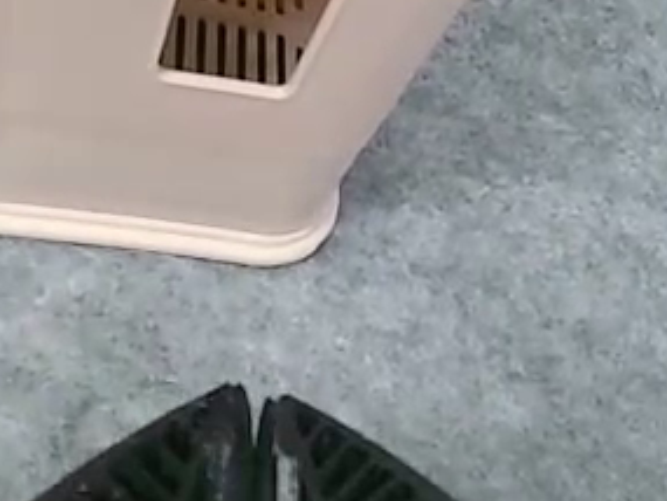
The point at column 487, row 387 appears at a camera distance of 21.6 centimetres.
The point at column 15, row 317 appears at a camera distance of 19.3 centimetres.
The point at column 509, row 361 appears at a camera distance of 22.0 centimetres.
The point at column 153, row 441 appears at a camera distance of 11.8 centimetres.
